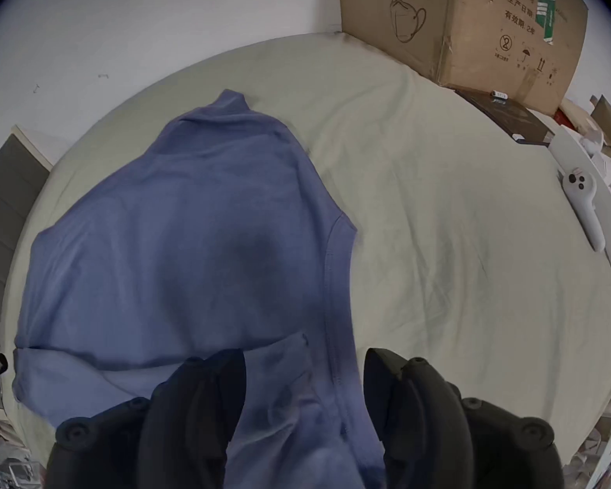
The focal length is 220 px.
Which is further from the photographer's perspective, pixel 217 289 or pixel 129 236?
pixel 129 236

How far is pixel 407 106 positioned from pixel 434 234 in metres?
0.208

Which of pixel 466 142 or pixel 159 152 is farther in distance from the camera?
pixel 159 152

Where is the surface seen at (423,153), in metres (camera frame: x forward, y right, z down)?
(0.204, 0.125, -0.099)

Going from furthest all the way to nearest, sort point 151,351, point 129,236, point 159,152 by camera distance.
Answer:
1. point 159,152
2. point 129,236
3. point 151,351

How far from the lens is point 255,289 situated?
156mm

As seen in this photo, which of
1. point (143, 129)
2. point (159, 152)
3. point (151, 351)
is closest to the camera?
point (151, 351)

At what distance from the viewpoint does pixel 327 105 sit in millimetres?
259

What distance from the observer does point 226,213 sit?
0.191m

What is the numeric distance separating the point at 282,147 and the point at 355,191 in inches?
3.77

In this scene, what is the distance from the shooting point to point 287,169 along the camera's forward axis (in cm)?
20.7

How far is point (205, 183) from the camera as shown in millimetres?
213

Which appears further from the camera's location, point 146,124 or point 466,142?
point 146,124

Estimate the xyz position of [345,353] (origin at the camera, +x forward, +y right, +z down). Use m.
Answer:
(0.130, 0.026, 0.070)

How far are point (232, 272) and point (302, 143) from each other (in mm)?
153

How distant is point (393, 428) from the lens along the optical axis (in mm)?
66

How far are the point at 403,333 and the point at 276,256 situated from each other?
0.349 ft

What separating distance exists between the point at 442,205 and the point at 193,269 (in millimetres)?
222

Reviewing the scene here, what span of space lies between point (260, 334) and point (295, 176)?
0.460 feet

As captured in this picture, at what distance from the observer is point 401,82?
29.3 cm

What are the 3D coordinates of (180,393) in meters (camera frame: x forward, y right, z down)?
(0.058, -0.045, 0.052)

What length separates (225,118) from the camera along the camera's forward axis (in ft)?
0.823

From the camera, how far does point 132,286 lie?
0.168 metres
